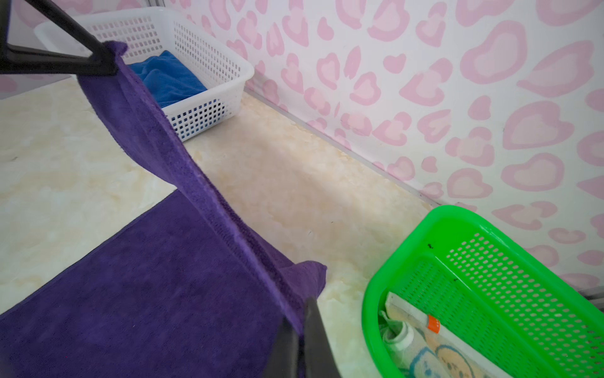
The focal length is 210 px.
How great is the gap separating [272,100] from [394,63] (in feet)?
1.042

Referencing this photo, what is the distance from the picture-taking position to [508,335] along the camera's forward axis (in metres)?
0.320

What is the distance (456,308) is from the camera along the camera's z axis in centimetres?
33.1

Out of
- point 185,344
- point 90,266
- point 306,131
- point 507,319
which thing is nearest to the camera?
point 185,344

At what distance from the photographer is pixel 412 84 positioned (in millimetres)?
375

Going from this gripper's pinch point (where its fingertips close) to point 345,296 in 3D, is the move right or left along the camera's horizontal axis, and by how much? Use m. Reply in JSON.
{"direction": "right", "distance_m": 0.069}

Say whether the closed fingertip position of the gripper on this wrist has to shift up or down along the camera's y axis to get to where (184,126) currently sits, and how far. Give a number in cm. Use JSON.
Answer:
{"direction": "up", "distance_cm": 16.1}

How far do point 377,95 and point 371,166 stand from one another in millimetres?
149

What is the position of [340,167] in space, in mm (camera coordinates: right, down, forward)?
(89, -45, 466)

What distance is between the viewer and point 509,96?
313 mm

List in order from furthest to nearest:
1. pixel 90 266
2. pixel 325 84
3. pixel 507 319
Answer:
pixel 325 84, pixel 507 319, pixel 90 266

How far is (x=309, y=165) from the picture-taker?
0.454 m

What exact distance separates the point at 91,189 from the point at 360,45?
20.51 inches

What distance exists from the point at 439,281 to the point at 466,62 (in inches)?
12.78

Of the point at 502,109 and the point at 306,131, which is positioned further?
the point at 306,131

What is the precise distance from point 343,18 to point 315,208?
323 mm

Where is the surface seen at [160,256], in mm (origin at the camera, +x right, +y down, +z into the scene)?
(-205, 92, 309)

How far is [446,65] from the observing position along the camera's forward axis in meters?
0.334

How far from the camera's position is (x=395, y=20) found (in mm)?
338

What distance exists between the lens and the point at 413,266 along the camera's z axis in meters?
0.361

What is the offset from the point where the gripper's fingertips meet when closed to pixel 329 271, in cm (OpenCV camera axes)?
(4.8, 7.2, 24.4)

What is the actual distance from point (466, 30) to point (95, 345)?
2.016ft

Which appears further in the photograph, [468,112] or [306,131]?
[306,131]

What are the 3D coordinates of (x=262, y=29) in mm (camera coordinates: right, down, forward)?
(-85, -337, 475)

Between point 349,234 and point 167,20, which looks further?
point 167,20

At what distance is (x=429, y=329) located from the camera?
30.3cm

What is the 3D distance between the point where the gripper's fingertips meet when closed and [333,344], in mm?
245
